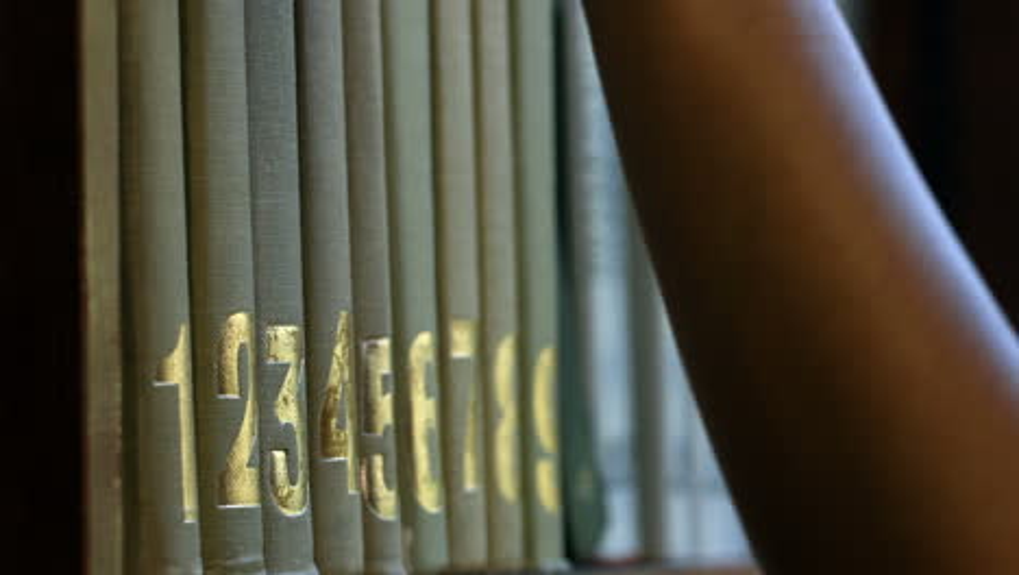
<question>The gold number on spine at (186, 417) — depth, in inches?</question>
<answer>21.3 inches</answer>
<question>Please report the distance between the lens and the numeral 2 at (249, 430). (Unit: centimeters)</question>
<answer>54.5 centimeters</answer>
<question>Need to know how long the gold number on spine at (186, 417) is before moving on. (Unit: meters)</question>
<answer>0.050 meters</answer>
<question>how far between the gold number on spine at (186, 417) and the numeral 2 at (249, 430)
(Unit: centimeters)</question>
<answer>1.7 centimeters</answer>
